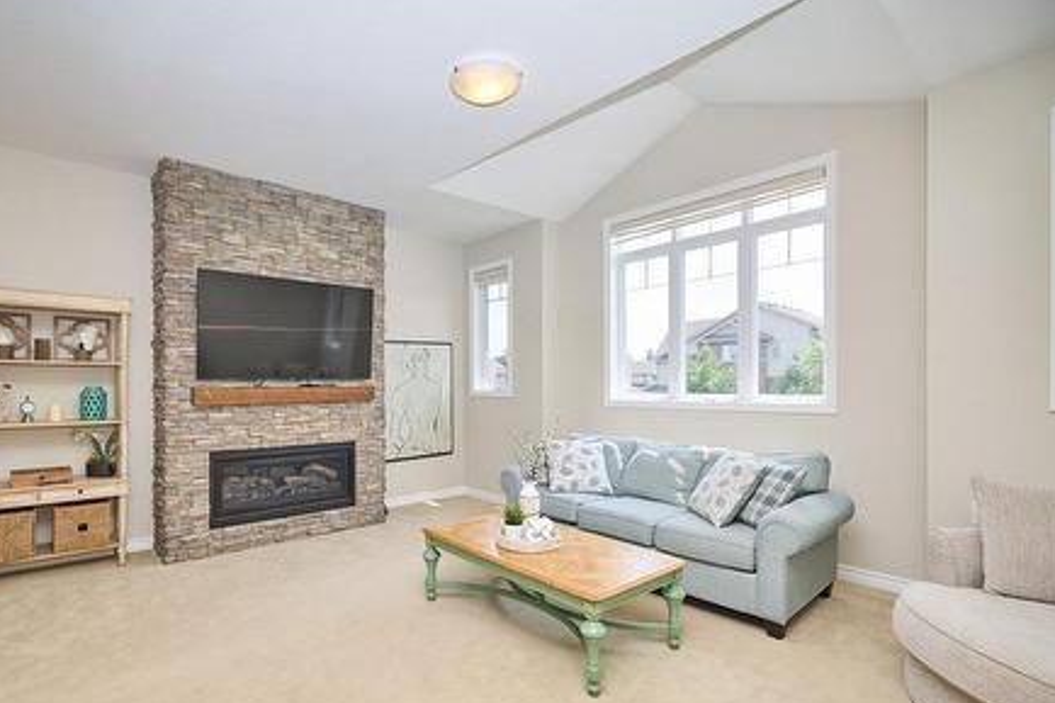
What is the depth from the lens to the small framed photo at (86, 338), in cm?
361.7
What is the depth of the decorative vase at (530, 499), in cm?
288.9
